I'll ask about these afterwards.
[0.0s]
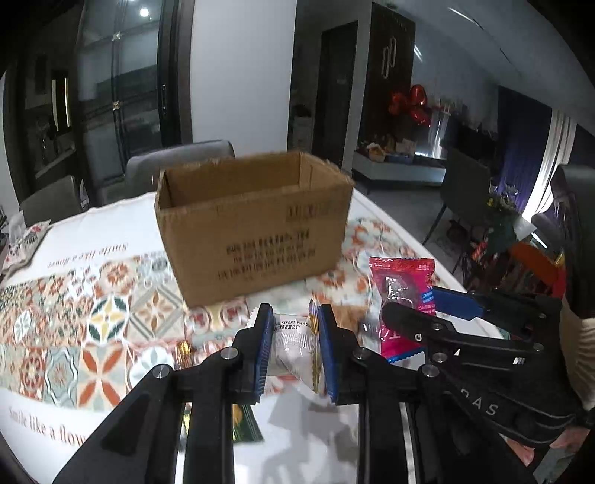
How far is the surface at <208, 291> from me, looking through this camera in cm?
approximately 27.8cm
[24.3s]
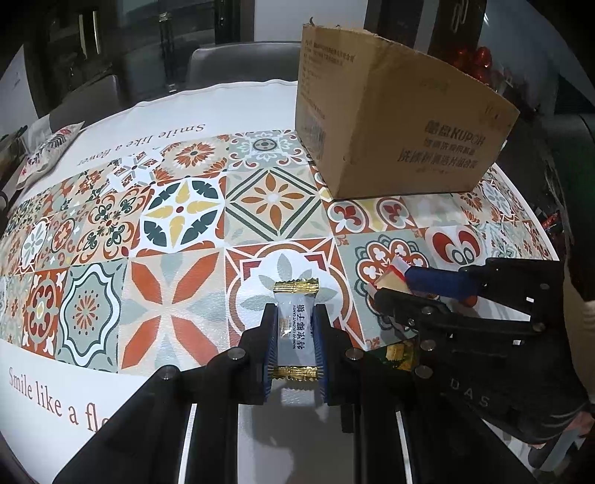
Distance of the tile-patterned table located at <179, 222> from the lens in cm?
approximately 19.2cm
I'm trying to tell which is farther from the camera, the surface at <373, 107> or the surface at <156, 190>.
the surface at <156, 190>
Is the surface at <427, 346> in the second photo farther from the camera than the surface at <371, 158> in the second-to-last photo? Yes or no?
no
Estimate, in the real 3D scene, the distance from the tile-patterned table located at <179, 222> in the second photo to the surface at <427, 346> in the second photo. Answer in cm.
approximately 20.9cm
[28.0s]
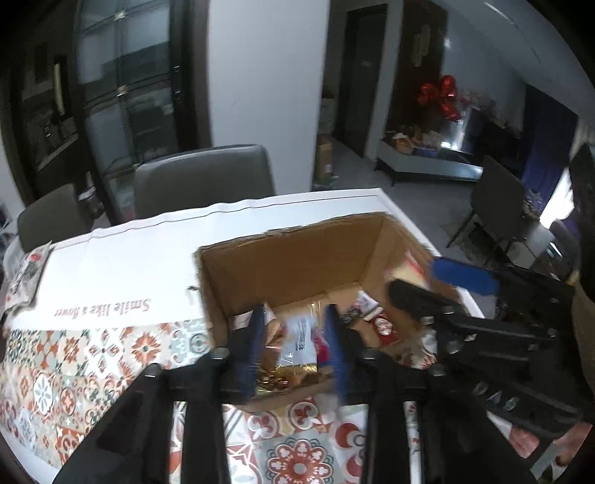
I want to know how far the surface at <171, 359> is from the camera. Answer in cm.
approximately 27.2cm
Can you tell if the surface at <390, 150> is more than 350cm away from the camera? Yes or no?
no
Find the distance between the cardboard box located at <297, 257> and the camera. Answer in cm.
approximately 27.0cm
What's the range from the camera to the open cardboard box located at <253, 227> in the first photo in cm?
approximately 24.6cm
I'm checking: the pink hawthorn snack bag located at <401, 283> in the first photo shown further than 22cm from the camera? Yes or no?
no
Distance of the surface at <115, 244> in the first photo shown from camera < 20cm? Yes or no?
no
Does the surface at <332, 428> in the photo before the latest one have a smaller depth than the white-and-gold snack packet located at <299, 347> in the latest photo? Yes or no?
yes
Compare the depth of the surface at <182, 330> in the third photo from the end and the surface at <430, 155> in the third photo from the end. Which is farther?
the surface at <430, 155> in the third photo from the end
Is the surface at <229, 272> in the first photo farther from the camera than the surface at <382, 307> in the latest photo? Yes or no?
no
